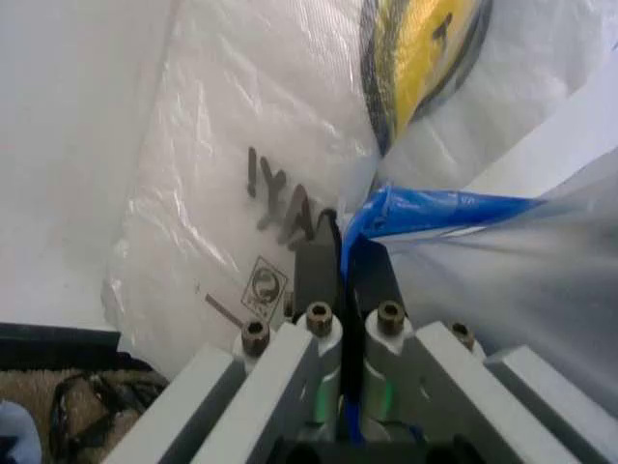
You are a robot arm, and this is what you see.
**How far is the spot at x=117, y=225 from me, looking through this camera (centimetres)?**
23.4

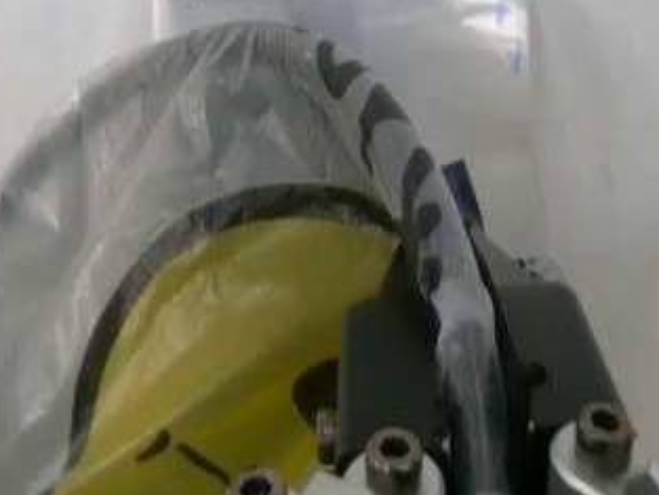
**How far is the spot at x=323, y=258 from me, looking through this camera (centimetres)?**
13.5

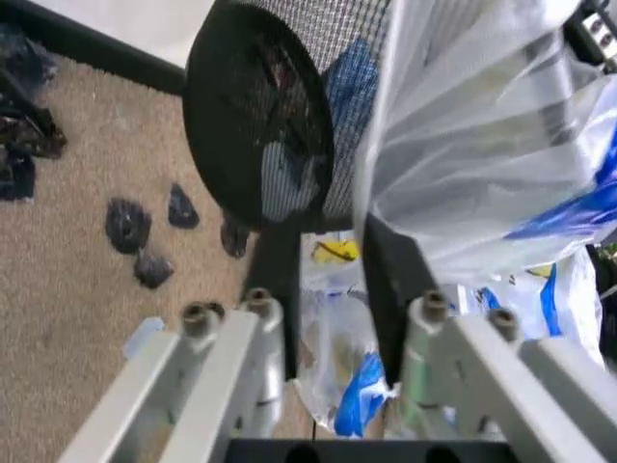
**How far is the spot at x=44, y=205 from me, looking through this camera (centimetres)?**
35.9

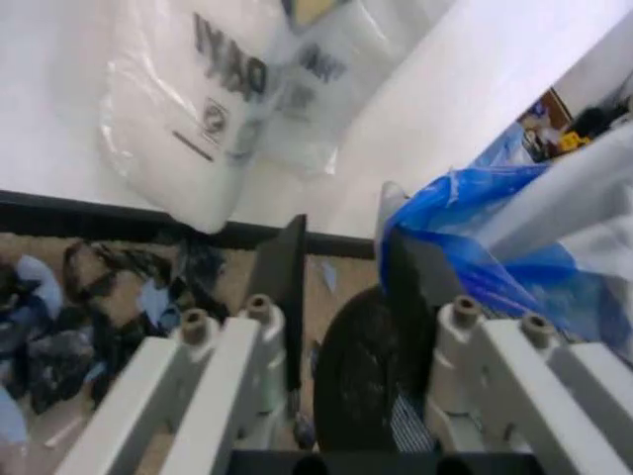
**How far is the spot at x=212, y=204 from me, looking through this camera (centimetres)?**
23.9

